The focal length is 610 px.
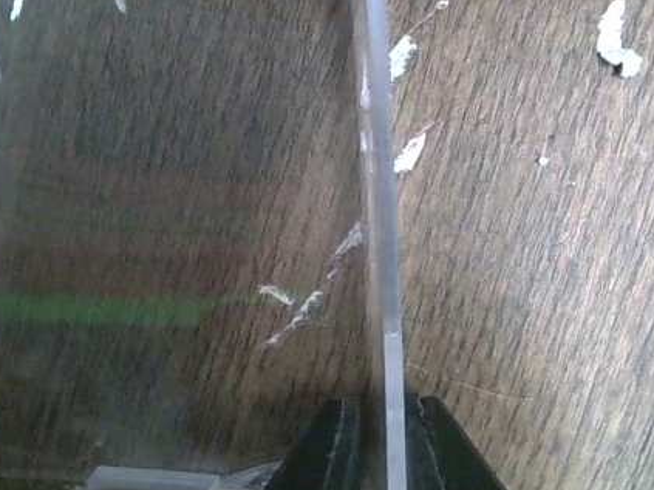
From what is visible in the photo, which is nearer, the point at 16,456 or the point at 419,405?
the point at 419,405

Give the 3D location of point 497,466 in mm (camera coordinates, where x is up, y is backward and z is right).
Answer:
(-37, -101, 29)

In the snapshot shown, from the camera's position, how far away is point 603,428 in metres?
0.099

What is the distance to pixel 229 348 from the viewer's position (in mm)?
102

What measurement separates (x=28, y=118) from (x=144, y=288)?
3.3 cm

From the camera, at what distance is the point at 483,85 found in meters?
0.093

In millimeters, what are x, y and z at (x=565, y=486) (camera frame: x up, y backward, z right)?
(-41, -101, 40)

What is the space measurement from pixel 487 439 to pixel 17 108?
9.4 centimetres

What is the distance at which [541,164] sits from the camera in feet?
0.308

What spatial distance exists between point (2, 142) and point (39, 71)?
1.3 centimetres

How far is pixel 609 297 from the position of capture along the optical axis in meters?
0.096

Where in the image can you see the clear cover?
(112,224)

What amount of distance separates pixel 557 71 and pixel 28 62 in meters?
0.084

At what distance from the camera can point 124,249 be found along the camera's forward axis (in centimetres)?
10.2

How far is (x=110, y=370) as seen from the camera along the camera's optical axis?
0.343 feet

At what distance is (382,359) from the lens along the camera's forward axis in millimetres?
95
